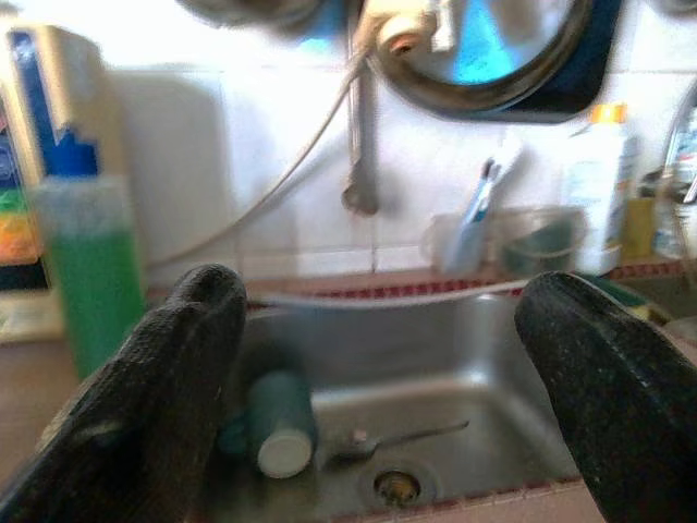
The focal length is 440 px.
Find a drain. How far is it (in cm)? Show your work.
Location: (394, 486)
Edge pixels: (374, 489), (420, 489)
Apparent size = 420 - 374 = 46 px
True size: about 5.0 cm
Depth = focal length * true size / apparent size = 440 * 5.0 / 46 = 47.8 cm
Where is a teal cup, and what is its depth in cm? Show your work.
Location: (277, 420)
Edge pixels: (277, 371), (284, 477)
Apparent size = sqrt((284 - 277)^2 + (477 - 371)^2) = 106 px
True size: about 11.8 cm
Depth = focal length * true size / apparent size = 440 * 11.8 / 106 = 49.0 cm
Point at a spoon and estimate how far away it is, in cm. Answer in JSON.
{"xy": [396, 439], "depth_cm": 53.3}
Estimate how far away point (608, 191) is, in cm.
56.7
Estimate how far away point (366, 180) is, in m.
0.574
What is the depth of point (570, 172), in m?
0.598
